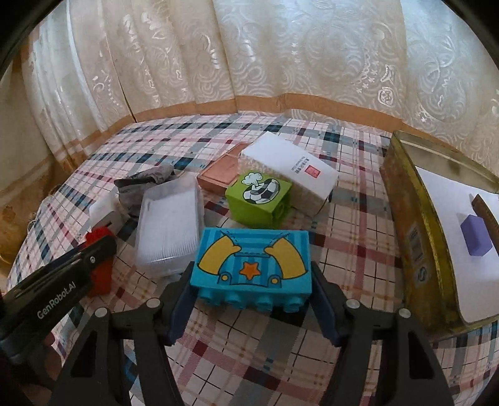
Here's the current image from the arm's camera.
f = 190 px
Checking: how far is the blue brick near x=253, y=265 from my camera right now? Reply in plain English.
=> Roughly 9.7 centimeters from the viewpoint.
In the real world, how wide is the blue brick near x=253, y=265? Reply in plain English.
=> Roughly 4.4 centimeters.
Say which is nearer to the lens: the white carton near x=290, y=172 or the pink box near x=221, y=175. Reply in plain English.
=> The white carton.
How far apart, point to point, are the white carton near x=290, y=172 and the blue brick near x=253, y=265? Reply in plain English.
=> Looks like 7.9 centimeters.
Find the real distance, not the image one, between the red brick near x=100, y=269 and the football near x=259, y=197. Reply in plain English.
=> Best guess: 14.4 centimeters.
